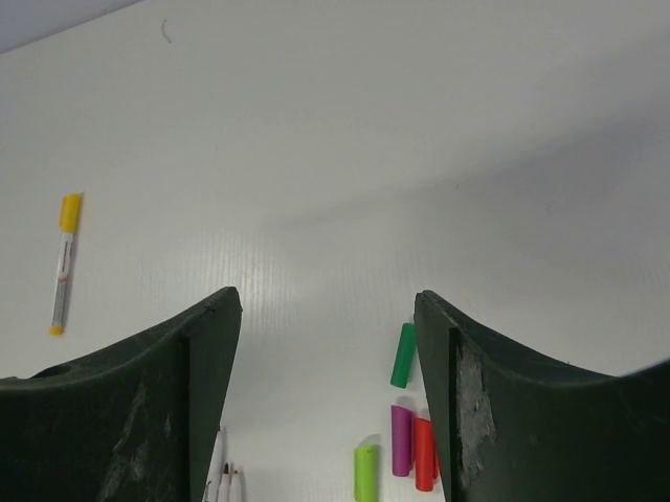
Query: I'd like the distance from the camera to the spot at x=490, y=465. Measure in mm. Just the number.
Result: 73
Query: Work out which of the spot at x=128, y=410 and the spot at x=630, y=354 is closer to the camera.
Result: spot at x=128, y=410
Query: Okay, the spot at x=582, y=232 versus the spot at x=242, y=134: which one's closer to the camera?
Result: spot at x=582, y=232
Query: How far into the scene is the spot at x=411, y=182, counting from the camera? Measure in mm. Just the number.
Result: 306
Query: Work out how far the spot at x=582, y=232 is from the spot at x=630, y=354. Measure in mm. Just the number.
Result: 77
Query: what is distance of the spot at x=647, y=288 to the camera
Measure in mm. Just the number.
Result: 242
